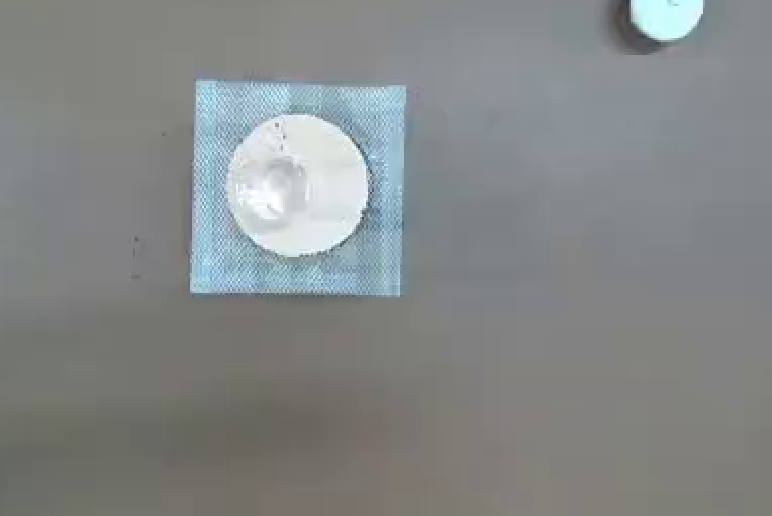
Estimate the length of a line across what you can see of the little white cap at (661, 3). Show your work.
Real span: about 5.2 cm
Endpoints: (629, 3), (704, 3)
Span in the image = 704 - 629 = 75 px
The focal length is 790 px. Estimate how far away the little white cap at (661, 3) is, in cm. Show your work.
Distance = focal length * real span / span in the image = 790 * 5.2 / 75 = 54.8 cm
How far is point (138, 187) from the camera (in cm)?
59.2
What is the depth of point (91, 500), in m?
0.613
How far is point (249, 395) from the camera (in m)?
0.605
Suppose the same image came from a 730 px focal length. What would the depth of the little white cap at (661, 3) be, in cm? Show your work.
Distance = focal length * real span / span in the image = 730 * 5.2 / 75 = 50.6 cm
